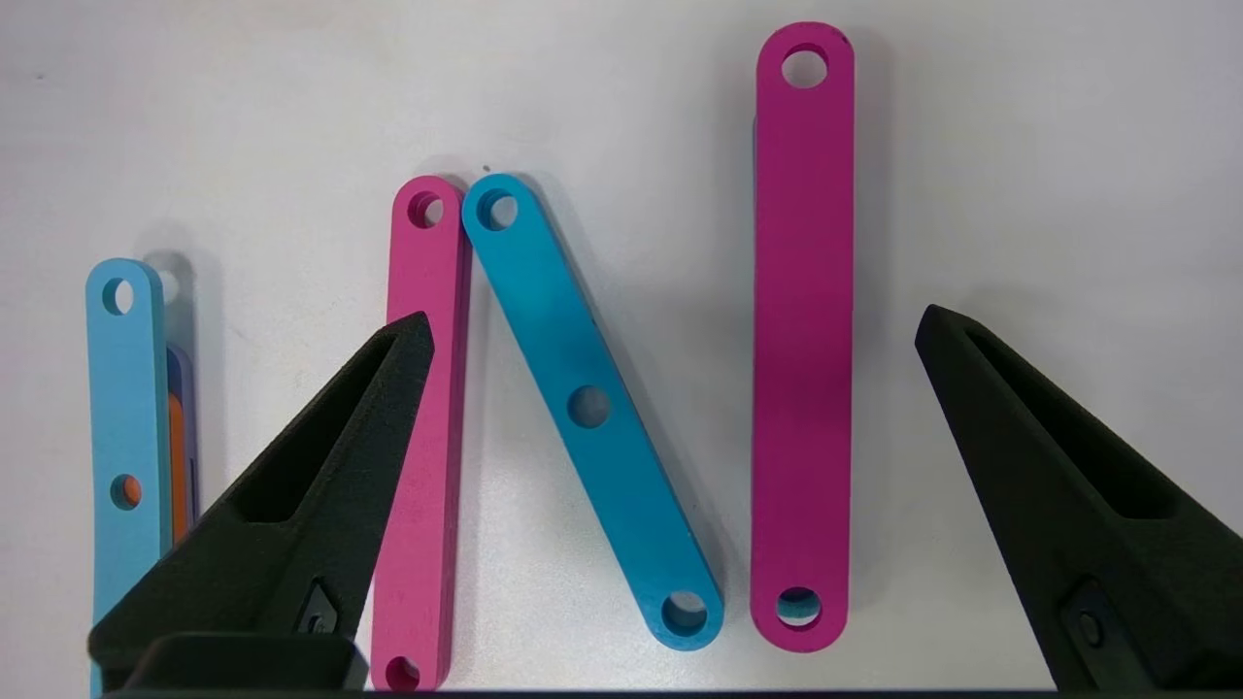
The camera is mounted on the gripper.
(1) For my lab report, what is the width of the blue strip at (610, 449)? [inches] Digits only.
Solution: 0.7
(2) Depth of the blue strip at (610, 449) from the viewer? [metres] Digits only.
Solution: 0.142
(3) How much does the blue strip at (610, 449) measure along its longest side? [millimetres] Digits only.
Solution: 116
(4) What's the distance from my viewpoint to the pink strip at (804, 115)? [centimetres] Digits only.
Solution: 13.0
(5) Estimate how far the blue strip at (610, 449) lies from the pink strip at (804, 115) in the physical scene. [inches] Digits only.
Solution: 3.2
